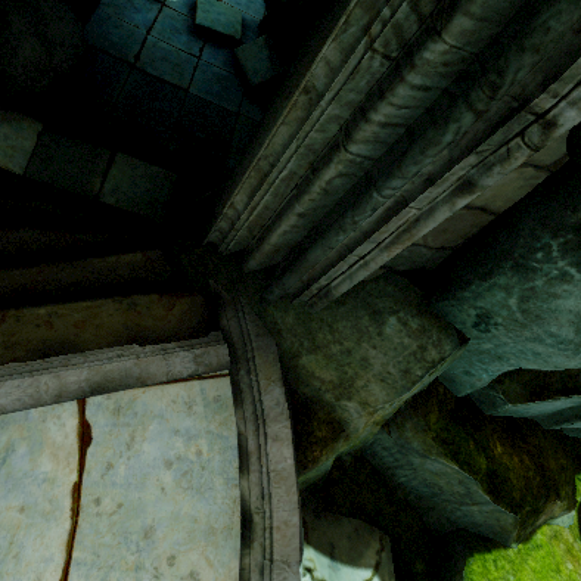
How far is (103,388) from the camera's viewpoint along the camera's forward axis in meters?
3.89

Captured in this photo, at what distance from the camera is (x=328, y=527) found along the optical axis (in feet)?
16.4

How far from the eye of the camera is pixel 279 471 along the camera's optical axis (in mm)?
4107

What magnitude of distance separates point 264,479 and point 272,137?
109 inches

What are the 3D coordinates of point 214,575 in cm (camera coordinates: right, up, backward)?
(-57, -215, -379)

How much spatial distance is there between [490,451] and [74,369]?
4.07 meters

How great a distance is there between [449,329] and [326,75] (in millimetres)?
2209

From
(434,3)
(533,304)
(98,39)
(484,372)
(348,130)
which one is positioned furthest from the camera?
(98,39)

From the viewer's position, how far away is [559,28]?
1.82m

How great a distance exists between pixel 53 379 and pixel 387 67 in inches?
130

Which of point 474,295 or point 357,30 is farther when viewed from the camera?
point 474,295

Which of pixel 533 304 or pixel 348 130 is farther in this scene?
pixel 533 304

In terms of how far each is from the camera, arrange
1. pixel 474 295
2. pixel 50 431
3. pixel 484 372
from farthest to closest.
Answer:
pixel 484 372
pixel 50 431
pixel 474 295

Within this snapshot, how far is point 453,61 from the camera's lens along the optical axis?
7.55 ft

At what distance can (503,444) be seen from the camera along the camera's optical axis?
16.9 feet

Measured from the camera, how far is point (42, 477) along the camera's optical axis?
3539mm

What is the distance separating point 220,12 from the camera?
297 inches

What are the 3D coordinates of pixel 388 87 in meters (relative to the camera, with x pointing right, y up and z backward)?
(0.55, 1.14, -2.54)

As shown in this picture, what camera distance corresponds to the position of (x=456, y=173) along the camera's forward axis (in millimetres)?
2630

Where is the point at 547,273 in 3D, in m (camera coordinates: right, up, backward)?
(1.58, 0.11, -2.88)

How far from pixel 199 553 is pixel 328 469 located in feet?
5.33

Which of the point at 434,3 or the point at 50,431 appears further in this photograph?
the point at 50,431

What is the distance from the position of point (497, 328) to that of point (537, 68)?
78.0 inches
